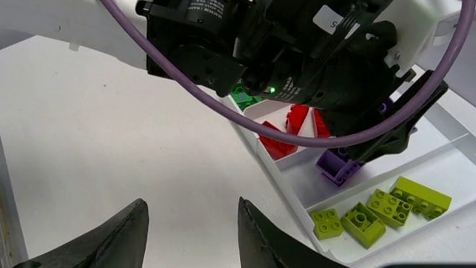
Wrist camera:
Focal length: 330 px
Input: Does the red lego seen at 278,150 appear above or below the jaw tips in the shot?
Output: Above.
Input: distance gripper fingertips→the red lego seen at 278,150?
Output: Roughly 35.1 centimetres.
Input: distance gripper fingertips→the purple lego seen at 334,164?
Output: Roughly 33.4 centimetres.
